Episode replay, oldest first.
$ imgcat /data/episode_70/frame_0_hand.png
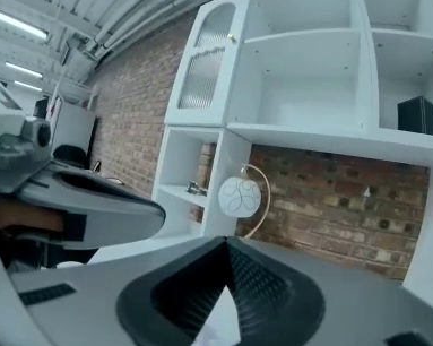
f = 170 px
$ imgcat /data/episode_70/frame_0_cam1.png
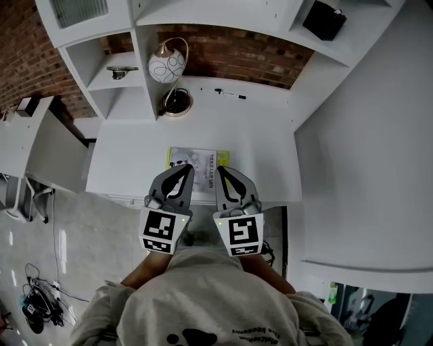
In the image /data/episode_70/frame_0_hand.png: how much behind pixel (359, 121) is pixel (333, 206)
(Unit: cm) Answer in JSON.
{"result_cm": 16.6}
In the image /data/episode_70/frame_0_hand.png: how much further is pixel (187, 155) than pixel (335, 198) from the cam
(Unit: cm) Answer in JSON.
{"result_cm": 21.2}
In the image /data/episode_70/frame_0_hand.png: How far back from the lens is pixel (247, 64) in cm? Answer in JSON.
{"result_cm": 54.8}
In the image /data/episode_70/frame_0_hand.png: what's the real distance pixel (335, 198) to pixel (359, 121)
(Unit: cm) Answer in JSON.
{"result_cm": 30.4}
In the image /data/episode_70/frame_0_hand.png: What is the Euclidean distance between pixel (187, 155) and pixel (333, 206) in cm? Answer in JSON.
{"result_cm": 65.3}
